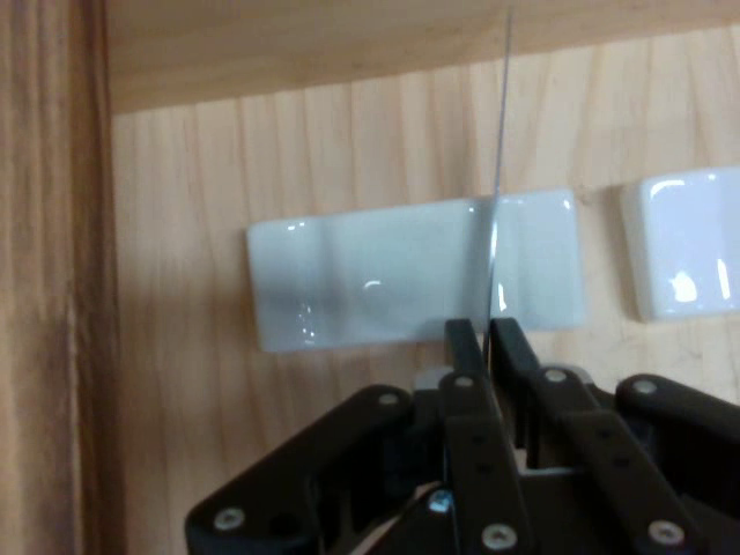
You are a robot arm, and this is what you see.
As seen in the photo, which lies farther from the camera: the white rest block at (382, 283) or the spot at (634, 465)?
the white rest block at (382, 283)
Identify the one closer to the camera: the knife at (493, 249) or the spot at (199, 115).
the knife at (493, 249)
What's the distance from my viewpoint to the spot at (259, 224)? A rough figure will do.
about 0.22 m
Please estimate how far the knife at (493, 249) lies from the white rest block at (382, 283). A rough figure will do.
about 0.04 m
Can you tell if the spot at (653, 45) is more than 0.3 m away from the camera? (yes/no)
no
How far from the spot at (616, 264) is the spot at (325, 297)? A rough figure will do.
about 0.09 m
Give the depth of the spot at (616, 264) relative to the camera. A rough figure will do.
about 0.22 m
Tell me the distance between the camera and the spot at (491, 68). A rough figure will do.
about 0.24 m
